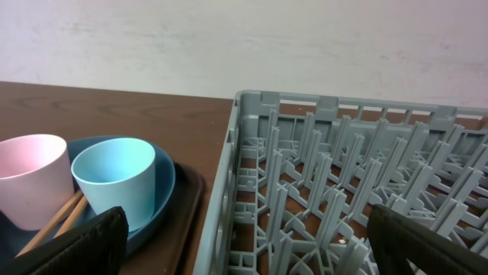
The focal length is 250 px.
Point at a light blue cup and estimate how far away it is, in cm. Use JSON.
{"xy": [112, 167], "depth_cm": 27.8}
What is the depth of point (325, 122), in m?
0.411
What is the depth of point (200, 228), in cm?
28.3
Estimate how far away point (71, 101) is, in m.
0.560
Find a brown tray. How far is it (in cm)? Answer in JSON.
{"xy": [155, 260], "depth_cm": 24.5}
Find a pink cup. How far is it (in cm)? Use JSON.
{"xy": [36, 179], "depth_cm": 22.7}
